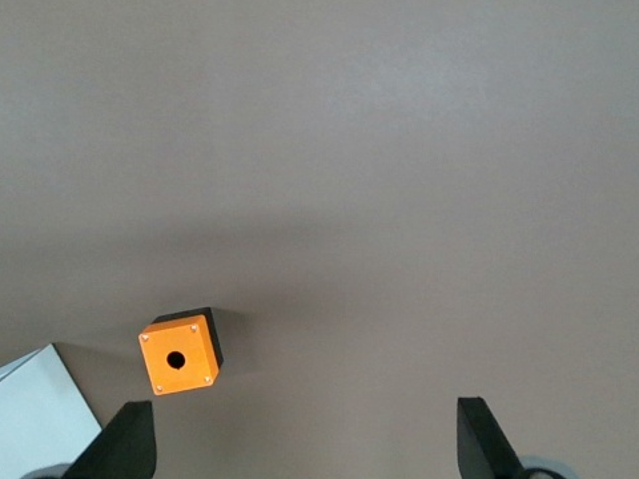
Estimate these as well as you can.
<question>At what distance from the camera does pixel <494, 319> appear in inches? Format: JSON</question>
<answer>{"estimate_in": 25.8}</answer>
<question>At what distance from the camera does pixel <340, 461> appear in inches? Format: JSON</question>
<answer>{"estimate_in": 27.6}</answer>
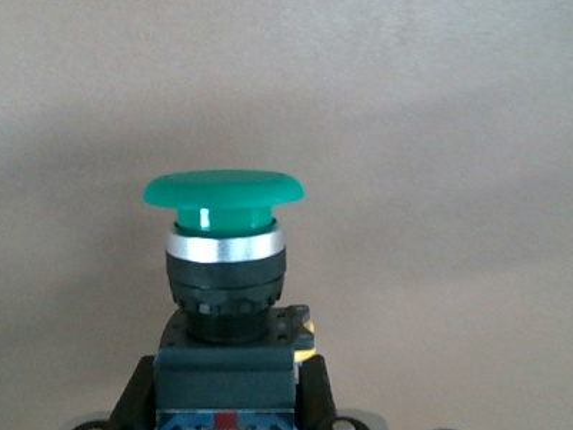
<question>At what distance from the camera does pixel <432, 135> appear in inches? Format: JSON</question>
<answer>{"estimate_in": 9.4}</answer>
<question>At what distance from the camera does pixel <510, 372> appear in inches? Format: JSON</question>
<answer>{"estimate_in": 10.7}</answer>
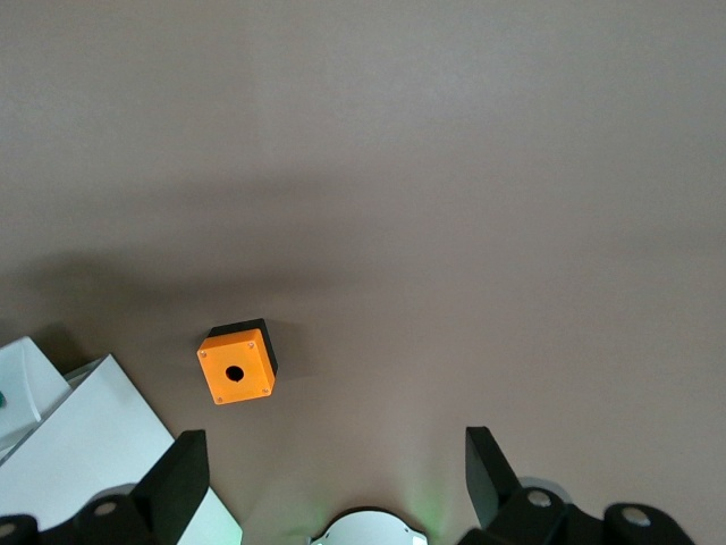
<question>At what distance from the camera does pixel <167, 66> appear in inches? Format: JSON</question>
<answer>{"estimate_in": 18.4}</answer>
<question>At what distance from the camera does pixel <149, 93> appear in inches? Format: JSON</question>
<answer>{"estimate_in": 18.8}</answer>
